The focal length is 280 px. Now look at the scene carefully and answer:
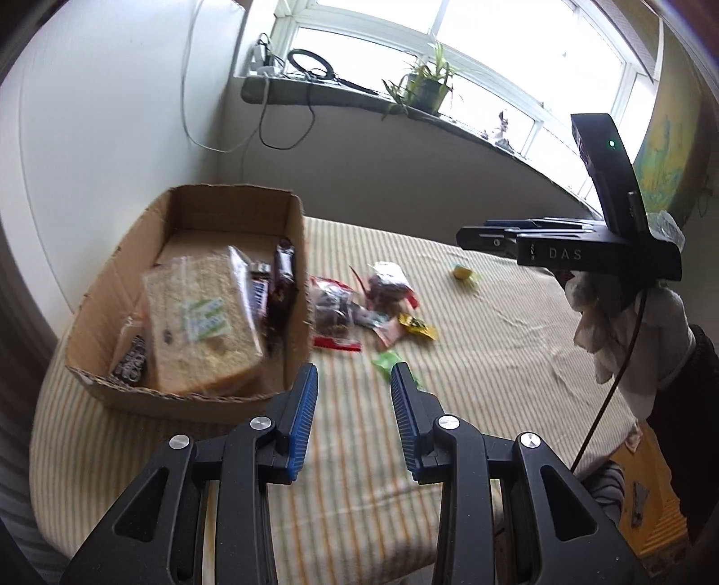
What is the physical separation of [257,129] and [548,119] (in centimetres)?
179.1

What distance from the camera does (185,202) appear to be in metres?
0.281

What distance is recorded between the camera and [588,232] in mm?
124

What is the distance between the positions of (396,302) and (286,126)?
1.883ft

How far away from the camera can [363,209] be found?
79.2 centimetres

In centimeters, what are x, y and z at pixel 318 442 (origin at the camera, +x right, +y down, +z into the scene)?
(-2.5, 10.2, 17.8)

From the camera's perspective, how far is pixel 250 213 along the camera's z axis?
1.032 ft

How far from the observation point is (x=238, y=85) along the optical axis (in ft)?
1.623

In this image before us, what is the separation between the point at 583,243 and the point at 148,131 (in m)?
0.491

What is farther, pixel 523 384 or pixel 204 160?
pixel 204 160

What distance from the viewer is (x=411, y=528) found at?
0.142 meters

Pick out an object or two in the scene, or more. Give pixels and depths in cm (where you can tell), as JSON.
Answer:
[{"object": "striped cloth", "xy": [472, 360], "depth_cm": 28.0}, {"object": "bright window", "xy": [494, 50]}, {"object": "white charger", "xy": [261, 59]}, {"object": "black ring-shaped cable", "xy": [310, 61]}, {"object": "grey windowsill", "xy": [342, 97], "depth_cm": 56.5}, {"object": "potted plant", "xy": [427, 88], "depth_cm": 57.0}]

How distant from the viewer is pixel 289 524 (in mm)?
129

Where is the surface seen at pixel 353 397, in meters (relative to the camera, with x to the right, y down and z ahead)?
(0.000, 0.079, 0.213)

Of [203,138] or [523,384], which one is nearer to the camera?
[523,384]

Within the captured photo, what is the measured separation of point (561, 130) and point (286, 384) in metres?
2.159

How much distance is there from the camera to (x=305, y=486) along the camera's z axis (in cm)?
15.2

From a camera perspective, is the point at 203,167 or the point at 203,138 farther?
the point at 203,167
